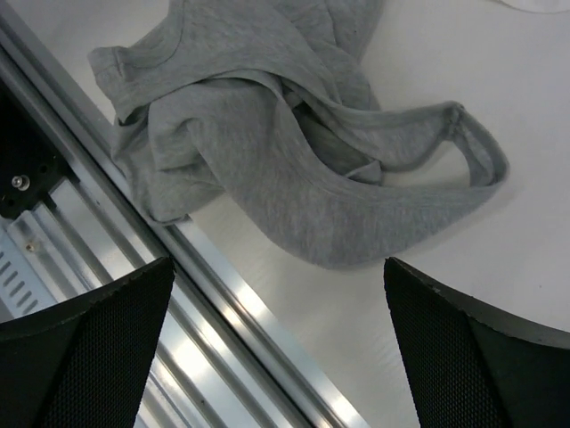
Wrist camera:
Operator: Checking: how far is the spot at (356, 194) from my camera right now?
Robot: The camera is 22.5 cm from the spot at (356, 194).
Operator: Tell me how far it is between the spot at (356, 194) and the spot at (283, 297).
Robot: About 9.2 cm.
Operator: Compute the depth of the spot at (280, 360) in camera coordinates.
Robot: That's 25.1 cm.
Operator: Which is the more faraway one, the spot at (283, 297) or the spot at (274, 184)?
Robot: Looks like the spot at (283, 297).
